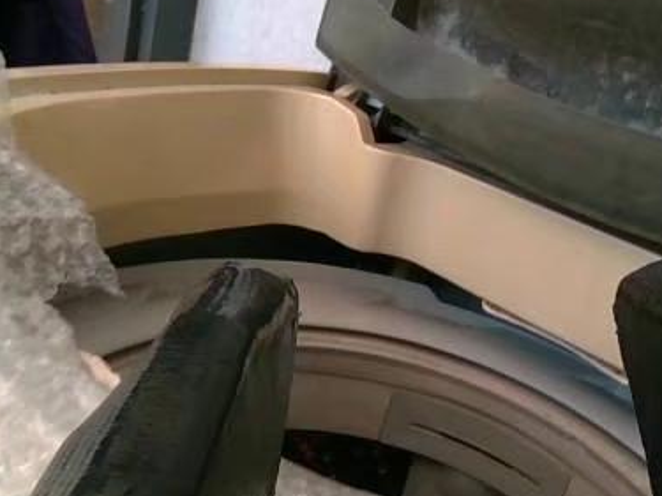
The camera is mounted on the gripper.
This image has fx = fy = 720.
> Would pixel (210, 173) be more than 30 cm from the camera in this shot? Reply YES or NO.
YES
> depth check: pixel (265, 11) vs pixel (646, 124), which is farther
The farther one is pixel (265, 11).
> Figure out whether pixel (611, 60) or pixel (383, 329) is nearer the camera.
Closer: pixel (611, 60)
> Please report the distance between the lens and pixel (586, 338). Give it in centimetres.
Pixel (586, 338) sits about 39.2 cm away.
> Give the depth of pixel (629, 315) relative to the camera. Give it in centimetres.
The depth is 9.1 cm.
> Measure pixel (629, 315) to pixel (383, 329), straight line. Give it in centimetres.
approx 37.8 cm
